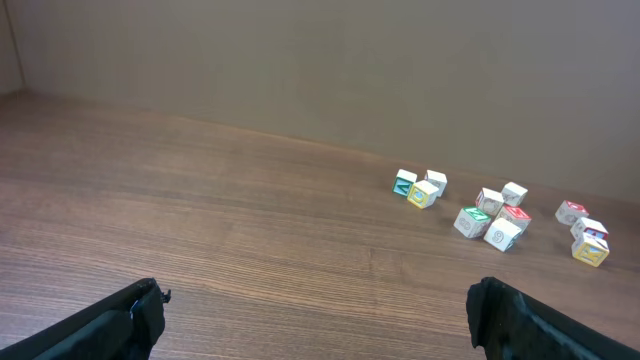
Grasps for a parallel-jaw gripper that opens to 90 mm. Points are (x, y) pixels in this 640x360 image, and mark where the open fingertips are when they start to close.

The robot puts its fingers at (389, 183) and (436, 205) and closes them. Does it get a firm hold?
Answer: Yes

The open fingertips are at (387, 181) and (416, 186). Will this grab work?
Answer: Yes

